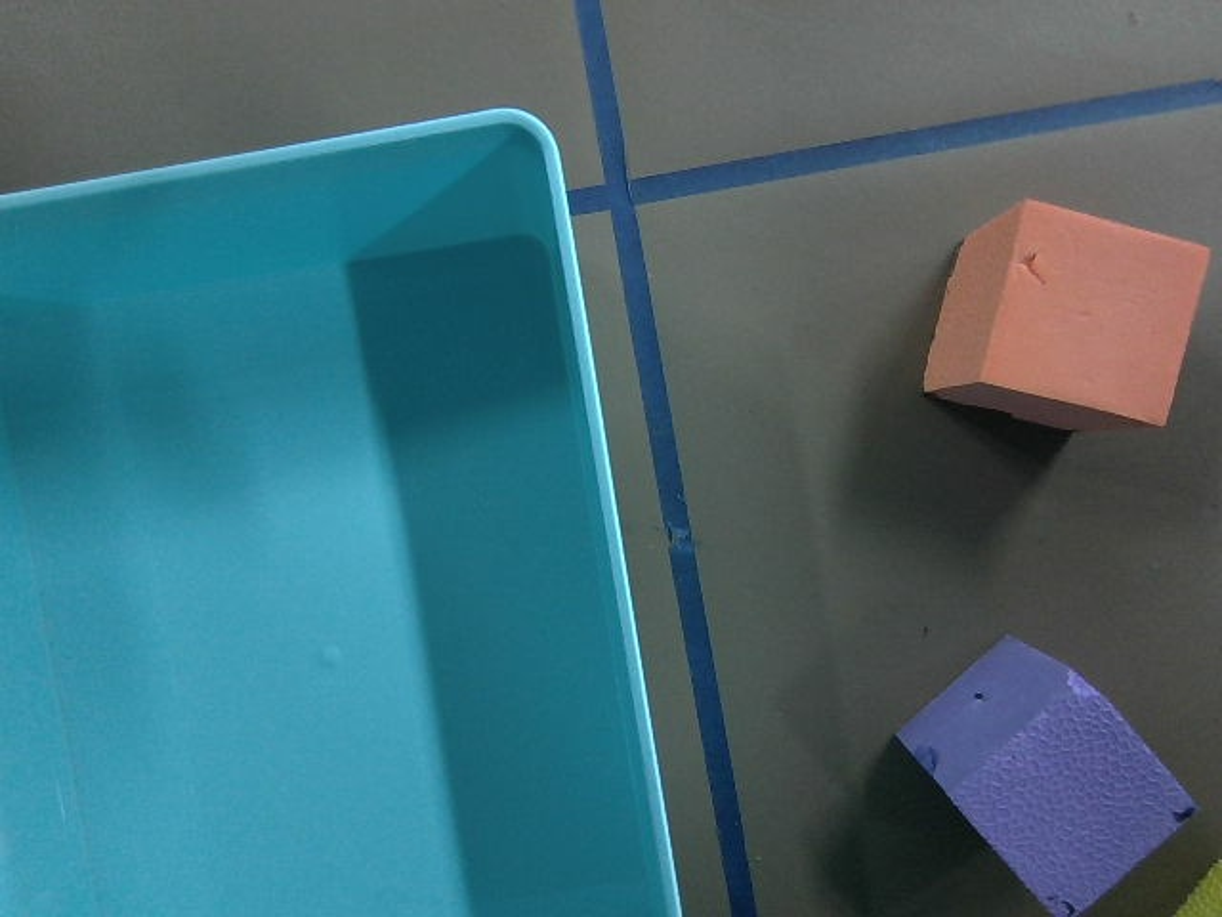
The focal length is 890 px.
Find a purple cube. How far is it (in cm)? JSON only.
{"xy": [1028, 749], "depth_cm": 29.2}
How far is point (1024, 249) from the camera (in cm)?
28.8
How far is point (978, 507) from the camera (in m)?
0.347
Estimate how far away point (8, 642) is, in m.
0.338
